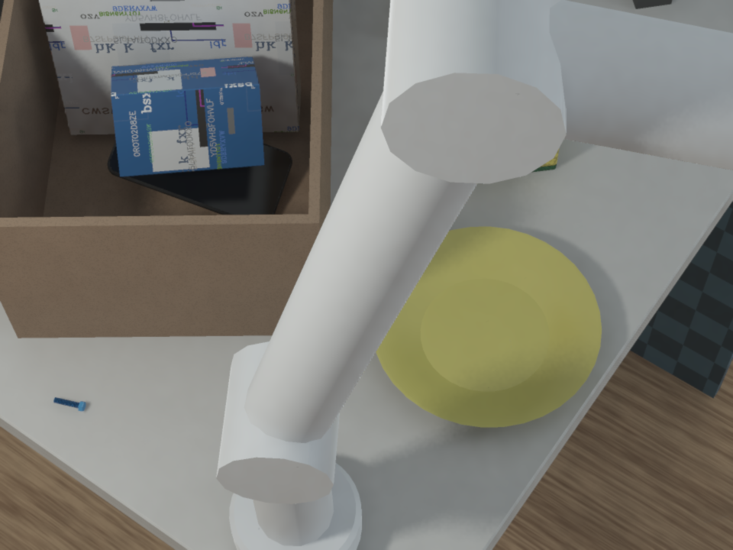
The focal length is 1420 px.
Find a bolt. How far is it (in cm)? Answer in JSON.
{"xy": [71, 403], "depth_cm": 115.2}
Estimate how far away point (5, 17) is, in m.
1.149
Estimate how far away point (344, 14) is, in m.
1.368
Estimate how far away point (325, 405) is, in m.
0.849
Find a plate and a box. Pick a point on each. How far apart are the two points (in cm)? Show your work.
Plate: at (494, 330), depth ≈ 118.1 cm
Box: at (187, 116), depth ≈ 114.7 cm
Offset across the image ≈ 30.5 cm
Depth offset = 118.1 - 114.7 = 3.4 cm
Distance = √(offset across the image² + depth offset²) = √(30.5² + 3.4²) = 30.7 cm
